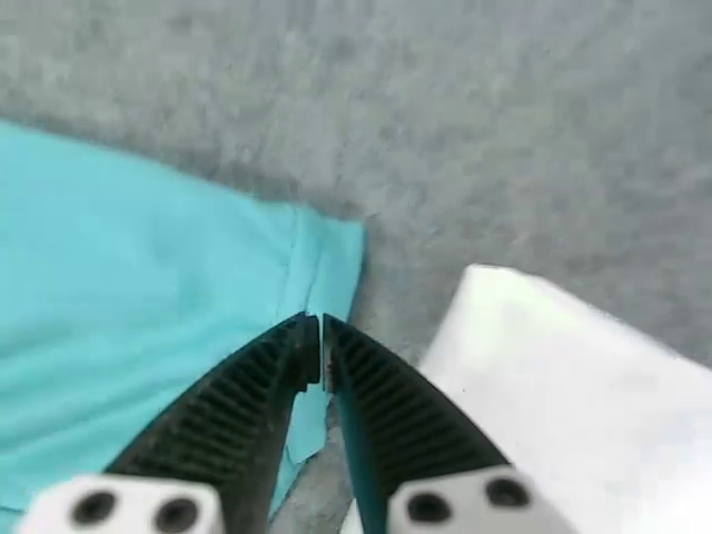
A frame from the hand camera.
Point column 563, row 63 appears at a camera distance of 0.15 m.
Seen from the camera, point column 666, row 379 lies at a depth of 0.17 m.
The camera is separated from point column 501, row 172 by 0.16 m.
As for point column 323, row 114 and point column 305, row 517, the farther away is point column 305, row 517.
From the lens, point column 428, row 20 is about 0.15 m away.
